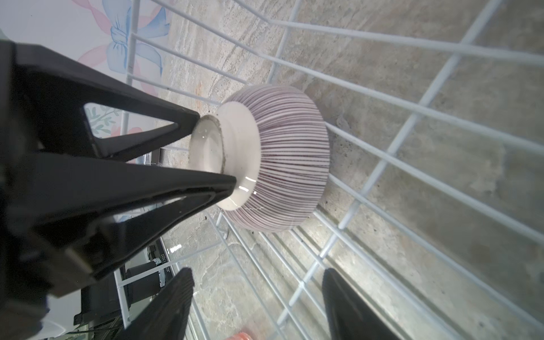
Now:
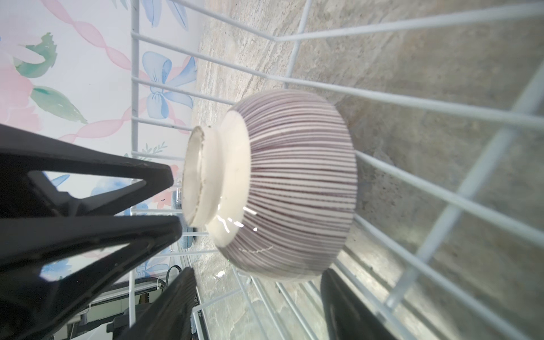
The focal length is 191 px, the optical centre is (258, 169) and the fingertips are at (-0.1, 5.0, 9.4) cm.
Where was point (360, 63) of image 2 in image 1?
[335, 46]
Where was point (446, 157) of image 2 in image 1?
[382, 123]
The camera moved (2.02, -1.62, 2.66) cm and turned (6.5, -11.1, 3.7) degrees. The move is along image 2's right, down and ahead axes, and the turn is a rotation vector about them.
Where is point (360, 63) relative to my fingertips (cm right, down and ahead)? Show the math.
Match in image 1: (335, 46)
Lens distortion: small
Without the rotation = (335, 46) rotated by (-6.5, 11.1, -3.7) degrees = (367, 59)
Shift in x = 367 - 360 = 7 px, too small to triangulate
Estimated depth ≈ 11.4 cm
Right of the camera ≈ 6.2 cm
Down from the camera ≈ -6.0 cm
From the fingertips = (right, down, depth) - fingertips = (6.2, -6.0, 11.4) - (-0.1, 5.0, 9.4) = (6.3, -11.0, 2.0) cm
Between the fingers? no
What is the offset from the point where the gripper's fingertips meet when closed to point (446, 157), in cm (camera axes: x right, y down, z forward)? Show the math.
Match in image 1: (382, 123)
Lens distortion: small
Without the rotation = (382, 123) rotated by (-6.5, 11.1, -3.7) degrees = (435, 130)
Shift in y = 130 - 157 = -27 px
Pixels from centre = 130 - 169 = -39 px
Depth = (focal length × move down - pixels from centre × move ahead) / shift = (191 × (-1.62) - (-39) × 2.66) / (-27) = (-309.42 - (-103.74)) / (-27) = -205.68 / (-27) = 7.6 cm
Right of the camera = (x - centre x) × depth / focal length = (446 - 258) × 7.6 / 191 = 7.5 cm
Down from the camera = (y - centre y) × depth / focal length = (157 - 169) × 7.6 / 191 = -0.5 cm
From the fingertips = (right, down, depth) - fingertips = (7.5, -0.5, 7.6) - (-0.1, 5.0, 9.4) = (7.6, -5.5, -1.8) cm
Between the fingers? no
